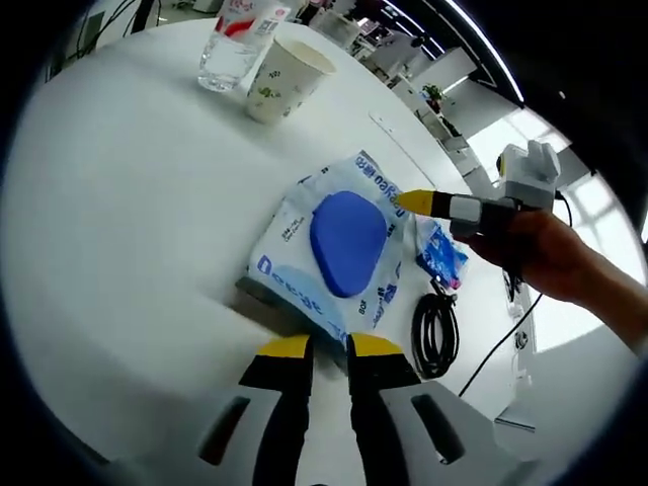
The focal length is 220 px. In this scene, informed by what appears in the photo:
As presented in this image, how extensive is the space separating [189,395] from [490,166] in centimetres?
423.3

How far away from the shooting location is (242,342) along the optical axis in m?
0.109

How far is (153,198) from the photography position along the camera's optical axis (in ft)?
0.331

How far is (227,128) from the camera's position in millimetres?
157

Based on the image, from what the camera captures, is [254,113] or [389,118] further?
[389,118]

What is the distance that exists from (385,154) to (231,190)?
11.18 inches

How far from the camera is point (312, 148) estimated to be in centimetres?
21.9

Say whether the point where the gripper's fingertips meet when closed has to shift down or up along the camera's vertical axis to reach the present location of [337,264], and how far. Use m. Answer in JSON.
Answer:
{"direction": "up", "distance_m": 0.033}

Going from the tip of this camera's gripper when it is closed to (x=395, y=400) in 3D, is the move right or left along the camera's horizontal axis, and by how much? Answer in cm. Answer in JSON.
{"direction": "right", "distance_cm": 2.4}

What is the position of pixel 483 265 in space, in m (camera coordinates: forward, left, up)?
(0.581, -0.510, -0.081)

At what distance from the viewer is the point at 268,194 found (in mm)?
161

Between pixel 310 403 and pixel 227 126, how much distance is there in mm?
233

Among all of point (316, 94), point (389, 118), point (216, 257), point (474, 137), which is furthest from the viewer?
point (474, 137)

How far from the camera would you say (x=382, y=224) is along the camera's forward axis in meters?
0.223

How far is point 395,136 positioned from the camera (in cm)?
43.2

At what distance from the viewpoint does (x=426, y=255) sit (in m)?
0.273

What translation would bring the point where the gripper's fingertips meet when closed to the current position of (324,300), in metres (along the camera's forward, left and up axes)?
(0.019, 0.002, 0.010)

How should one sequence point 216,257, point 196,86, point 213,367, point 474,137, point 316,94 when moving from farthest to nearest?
1. point 474,137
2. point 316,94
3. point 196,86
4. point 216,257
5. point 213,367

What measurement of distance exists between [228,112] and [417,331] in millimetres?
301

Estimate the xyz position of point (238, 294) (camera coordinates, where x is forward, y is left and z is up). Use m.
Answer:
(0.120, 0.056, -0.032)

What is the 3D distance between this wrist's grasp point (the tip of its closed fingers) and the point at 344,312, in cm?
3.4

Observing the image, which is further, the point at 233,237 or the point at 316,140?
the point at 316,140

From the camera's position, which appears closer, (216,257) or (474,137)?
(216,257)

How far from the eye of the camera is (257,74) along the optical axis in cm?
14.4

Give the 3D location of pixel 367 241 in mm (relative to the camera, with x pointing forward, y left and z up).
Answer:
(196, -34, 0)

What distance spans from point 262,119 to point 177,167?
3.91 inches

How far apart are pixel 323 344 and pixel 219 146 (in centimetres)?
17.3
